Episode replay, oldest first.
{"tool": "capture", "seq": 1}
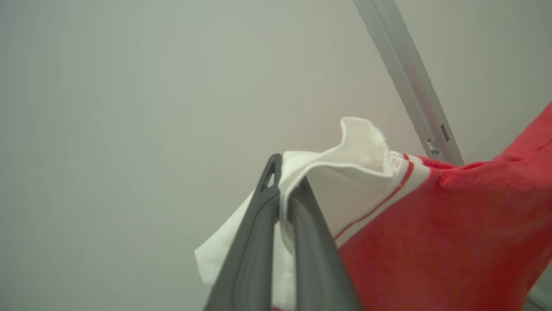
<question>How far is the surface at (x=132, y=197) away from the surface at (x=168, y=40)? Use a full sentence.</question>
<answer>Measured in 3D, the distance from the surface at (x=132, y=197) to the surface at (x=168, y=40) is 9.6 in.</answer>
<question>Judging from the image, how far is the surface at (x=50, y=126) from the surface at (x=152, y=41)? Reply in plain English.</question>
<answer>Straight-line distance, the surface at (x=50, y=126) to the surface at (x=152, y=41): 8.1 in.</answer>
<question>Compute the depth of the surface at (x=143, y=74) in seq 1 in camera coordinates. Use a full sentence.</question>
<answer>The surface at (x=143, y=74) in seq 1 has a depth from the camera of 12.3 in.</answer>
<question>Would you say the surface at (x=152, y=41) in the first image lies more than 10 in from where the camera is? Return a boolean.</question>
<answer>True</answer>
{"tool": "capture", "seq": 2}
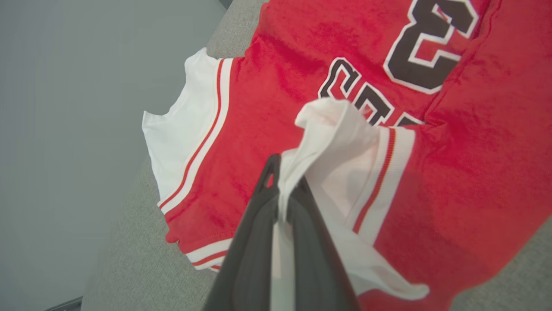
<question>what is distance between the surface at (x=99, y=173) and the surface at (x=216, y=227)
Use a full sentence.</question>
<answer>distance from the surface at (x=99, y=173) to the surface at (x=216, y=227) is roughly 18.7 in</answer>
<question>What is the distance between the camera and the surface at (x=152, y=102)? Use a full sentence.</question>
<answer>In this image, the depth of the surface at (x=152, y=102) is roughly 19.5 in.</answer>
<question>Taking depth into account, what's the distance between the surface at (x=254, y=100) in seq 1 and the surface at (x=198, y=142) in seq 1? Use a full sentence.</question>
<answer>The surface at (x=198, y=142) in seq 1 lies at a distance from the surface at (x=254, y=100) in seq 1 of about 4.3 in.</answer>
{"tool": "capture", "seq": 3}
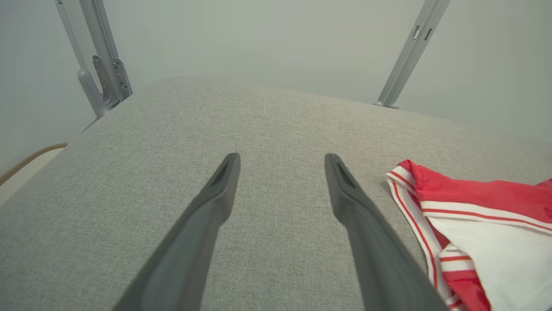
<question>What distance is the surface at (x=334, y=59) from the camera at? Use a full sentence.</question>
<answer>The camera is separated from the surface at (x=334, y=59) by 27.1 in.</answer>
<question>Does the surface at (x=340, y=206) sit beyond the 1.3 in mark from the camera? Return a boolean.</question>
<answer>True</answer>
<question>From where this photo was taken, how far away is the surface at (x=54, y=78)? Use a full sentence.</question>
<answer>The depth at the surface at (x=54, y=78) is 21.0 in.</answer>
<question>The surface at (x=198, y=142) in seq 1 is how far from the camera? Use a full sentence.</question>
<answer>The distance from the camera to the surface at (x=198, y=142) in seq 1 comes out to 12.8 in.</answer>
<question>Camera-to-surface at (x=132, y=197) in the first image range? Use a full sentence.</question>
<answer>The surface at (x=132, y=197) in the first image is at a depth of 12.5 in.</answer>
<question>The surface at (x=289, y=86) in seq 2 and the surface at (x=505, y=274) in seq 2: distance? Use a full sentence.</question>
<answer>Between the surface at (x=289, y=86) in seq 2 and the surface at (x=505, y=274) in seq 2, the distance is 7.3 in.</answer>
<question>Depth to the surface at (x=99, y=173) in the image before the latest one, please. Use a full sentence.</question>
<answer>The surface at (x=99, y=173) in the image before the latest one lies at roughly 18.8 in from the camera.</answer>
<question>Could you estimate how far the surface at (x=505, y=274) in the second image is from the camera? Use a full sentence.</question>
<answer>The image puts the surface at (x=505, y=274) in the second image at a depth of 4.3 in.</answer>
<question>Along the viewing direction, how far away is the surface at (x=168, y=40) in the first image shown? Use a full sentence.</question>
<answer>The depth of the surface at (x=168, y=40) in the first image shown is 12.3 in.</answer>
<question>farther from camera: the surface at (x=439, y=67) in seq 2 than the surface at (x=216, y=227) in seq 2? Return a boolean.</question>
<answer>False</answer>
